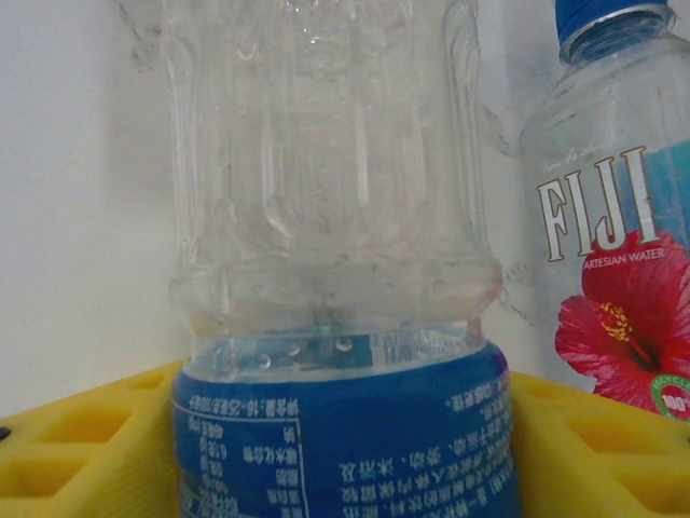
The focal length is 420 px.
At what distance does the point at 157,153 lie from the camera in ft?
0.354

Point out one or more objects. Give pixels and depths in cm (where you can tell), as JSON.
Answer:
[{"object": "clear FIJI bottle", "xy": [609, 237]}, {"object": "blue label", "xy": [345, 437], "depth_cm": 5.7}]

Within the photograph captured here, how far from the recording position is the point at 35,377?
0.092 metres

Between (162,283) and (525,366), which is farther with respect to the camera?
(525,366)

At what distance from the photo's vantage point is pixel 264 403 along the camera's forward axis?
6.0cm

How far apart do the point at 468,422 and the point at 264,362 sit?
3.3 cm

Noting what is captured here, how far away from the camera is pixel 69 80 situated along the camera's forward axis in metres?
0.104

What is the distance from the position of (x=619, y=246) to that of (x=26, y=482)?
13.1cm

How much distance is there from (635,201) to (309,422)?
0.098 m

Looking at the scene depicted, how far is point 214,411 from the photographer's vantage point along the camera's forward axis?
6.3 cm

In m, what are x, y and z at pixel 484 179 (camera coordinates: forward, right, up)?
(0.143, 0.048, 0.026)

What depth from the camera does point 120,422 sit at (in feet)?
0.234

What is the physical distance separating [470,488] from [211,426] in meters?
0.039

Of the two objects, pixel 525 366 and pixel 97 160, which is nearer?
pixel 97 160

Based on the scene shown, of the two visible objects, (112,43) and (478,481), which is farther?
(112,43)

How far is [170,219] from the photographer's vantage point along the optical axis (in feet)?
0.350

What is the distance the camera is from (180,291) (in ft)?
0.320

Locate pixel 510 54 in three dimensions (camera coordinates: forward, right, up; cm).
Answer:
(15.5, 6.2, 7.5)
